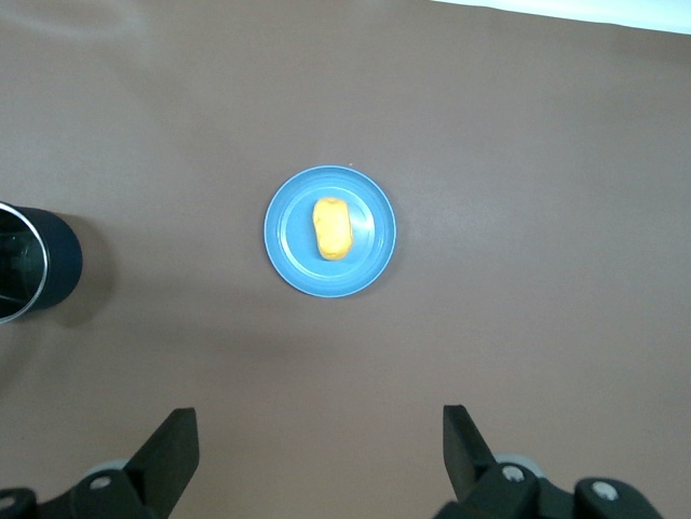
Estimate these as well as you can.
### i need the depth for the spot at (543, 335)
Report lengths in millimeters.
Depth: 655 millimeters.

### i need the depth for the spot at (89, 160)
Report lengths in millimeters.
Depth: 643 millimeters.

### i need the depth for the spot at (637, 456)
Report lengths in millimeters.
Depth: 663 millimeters.

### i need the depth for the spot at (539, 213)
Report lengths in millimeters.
Depth: 646 millimeters.

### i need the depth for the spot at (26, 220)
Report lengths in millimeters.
Depth: 553 millimeters.

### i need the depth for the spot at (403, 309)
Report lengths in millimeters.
Depth: 653 millimeters.

